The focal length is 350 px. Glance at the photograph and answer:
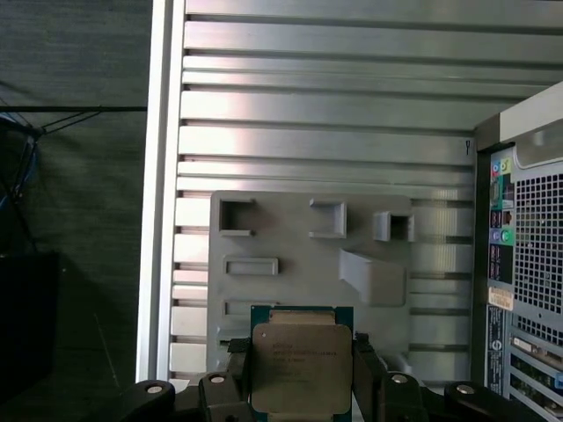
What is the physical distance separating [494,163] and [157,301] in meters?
0.391

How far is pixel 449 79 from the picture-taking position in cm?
38.9

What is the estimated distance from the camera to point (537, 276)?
0.967ft

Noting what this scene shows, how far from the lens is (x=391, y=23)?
0.392 m

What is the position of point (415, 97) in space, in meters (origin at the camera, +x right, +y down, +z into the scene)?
(0.152, -0.132, 0.389)

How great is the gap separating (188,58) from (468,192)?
1.141ft

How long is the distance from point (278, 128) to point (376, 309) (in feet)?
0.737

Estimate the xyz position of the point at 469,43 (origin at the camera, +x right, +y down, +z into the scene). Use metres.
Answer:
(0.214, -0.194, 0.390)

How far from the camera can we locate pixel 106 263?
1.234m

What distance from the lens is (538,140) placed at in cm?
30.1

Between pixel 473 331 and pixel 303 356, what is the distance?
0.298 m

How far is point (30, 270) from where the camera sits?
1100 millimetres

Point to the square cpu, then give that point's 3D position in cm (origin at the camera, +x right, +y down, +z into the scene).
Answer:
[303, 360], at (1.0, 6.2, 14.9)

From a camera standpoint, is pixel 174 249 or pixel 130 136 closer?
pixel 174 249

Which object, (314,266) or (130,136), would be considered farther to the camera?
(130,136)

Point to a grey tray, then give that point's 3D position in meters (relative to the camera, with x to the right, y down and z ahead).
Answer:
(289, 264), at (0.011, 0.053, 0.377)

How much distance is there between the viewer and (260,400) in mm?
149

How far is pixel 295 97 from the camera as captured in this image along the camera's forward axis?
39.0 cm

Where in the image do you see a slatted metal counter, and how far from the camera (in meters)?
(308, 113), 0.389 meters
